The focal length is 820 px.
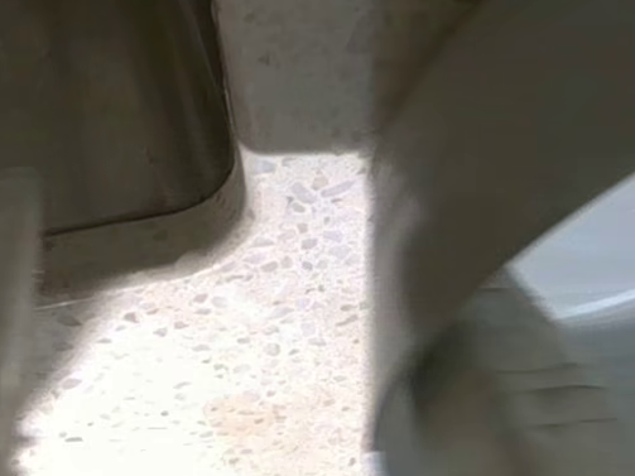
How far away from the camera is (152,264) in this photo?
0.511 ft

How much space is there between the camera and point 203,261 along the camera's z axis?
6.13 inches

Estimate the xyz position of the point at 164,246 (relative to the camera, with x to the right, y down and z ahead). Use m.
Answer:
(-0.030, 0.002, 0.156)

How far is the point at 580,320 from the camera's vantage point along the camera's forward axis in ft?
0.63

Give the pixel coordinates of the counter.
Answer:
[208,373]

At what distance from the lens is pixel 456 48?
0.430 ft

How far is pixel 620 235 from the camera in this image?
0.18 metres

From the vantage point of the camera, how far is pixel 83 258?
0.16 metres

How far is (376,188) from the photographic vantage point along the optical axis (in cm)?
14.3

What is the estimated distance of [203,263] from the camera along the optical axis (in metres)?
0.16
